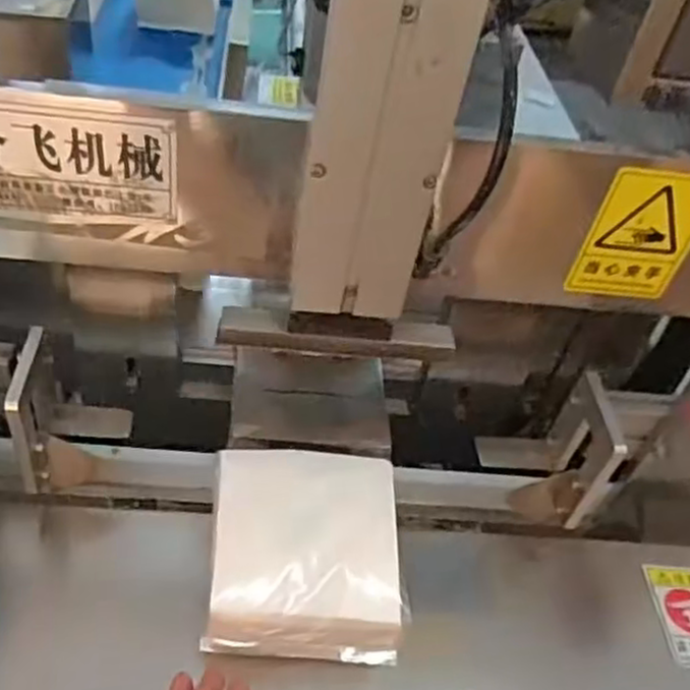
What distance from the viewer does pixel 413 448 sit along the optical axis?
695mm

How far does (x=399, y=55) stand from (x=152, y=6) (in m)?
0.94

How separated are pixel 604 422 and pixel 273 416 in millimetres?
237

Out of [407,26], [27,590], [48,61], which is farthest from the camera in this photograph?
[48,61]

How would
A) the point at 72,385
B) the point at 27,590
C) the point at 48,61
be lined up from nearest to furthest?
the point at 27,590, the point at 72,385, the point at 48,61

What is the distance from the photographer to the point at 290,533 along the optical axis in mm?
456

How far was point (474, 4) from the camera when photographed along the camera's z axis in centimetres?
30.7

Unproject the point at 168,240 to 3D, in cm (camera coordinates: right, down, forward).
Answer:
(-9.8, -5.7, 40.4)

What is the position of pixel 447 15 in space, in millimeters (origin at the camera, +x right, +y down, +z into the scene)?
(40, -132, 310)

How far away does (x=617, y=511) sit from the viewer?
624 millimetres

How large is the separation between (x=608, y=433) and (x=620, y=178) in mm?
179

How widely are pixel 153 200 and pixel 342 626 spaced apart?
10.51 inches

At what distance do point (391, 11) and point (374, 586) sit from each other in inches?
12.21

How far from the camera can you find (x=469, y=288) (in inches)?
28.11

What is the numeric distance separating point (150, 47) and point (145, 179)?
874 millimetres

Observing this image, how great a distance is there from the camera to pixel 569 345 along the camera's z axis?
66.3 centimetres

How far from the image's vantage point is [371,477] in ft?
1.59

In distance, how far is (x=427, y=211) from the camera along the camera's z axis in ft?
1.23

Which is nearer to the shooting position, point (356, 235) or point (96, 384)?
point (356, 235)

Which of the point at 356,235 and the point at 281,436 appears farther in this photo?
the point at 281,436

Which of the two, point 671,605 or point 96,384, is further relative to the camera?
point 96,384

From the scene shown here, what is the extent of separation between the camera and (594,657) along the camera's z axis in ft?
2.42

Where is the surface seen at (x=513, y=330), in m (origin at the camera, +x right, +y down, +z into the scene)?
(0.149, -0.012, 0.672)
